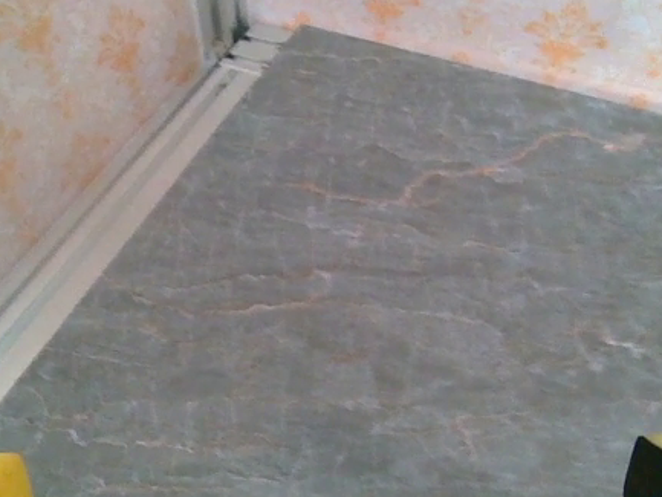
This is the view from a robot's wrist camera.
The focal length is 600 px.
Say the depth of the surface at (x=26, y=55). (in m) Answer in a sentence.
The depth is 0.366m.
Say the depth of the surface at (x=120, y=89). (in m) Answer in a sentence.
The depth is 0.461m.
Say the depth of the surface at (x=652, y=17). (in m) Answer in a sentence.
The depth is 0.422m.
Say the depth of the surface at (x=413, y=435). (in m) Answer in a sentence.
The depth is 0.298m.
Say the depth of the surface at (x=181, y=6). (in m) Answer in a sentence.
The depth is 0.503m.
Say the depth of the surface at (x=288, y=298). (in m) Answer in a sentence.
The depth is 0.346m.
For this image, determine the depth of the surface at (x=659, y=456). (in m) Tell me briefly.
About 0.087m from the camera.
Find the real distance, not the image one, between the surface at (x=26, y=55) and the surface at (x=652, y=17). (in m) Tell me briefly.
Roughly 0.420m.
